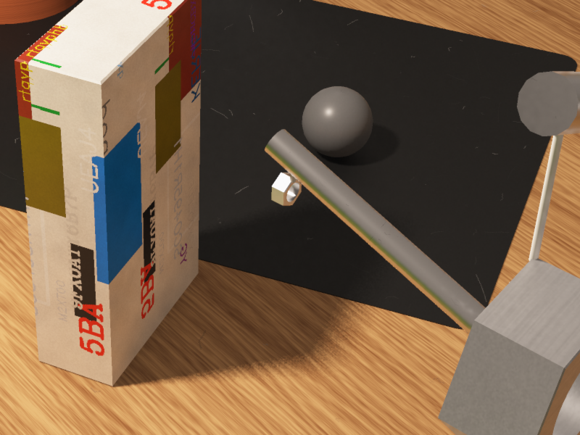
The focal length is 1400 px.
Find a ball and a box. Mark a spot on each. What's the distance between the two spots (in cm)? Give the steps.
Ball: at (337, 122), depth: about 76.6 cm
Box: at (111, 176), depth: about 57.3 cm
Gap in the image plane: about 10.5 cm
Depth gap = 76.6 - 57.3 = 19.3 cm
Distance = sqrt(gap in the image plane^2 + depth gap^2) = sqrt(10.5^2 + 19.3^2) = 22.0 cm
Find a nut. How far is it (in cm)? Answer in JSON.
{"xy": [286, 190], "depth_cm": 44.9}
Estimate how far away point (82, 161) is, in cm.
56.7
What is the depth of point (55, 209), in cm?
58.9
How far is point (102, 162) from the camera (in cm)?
56.3
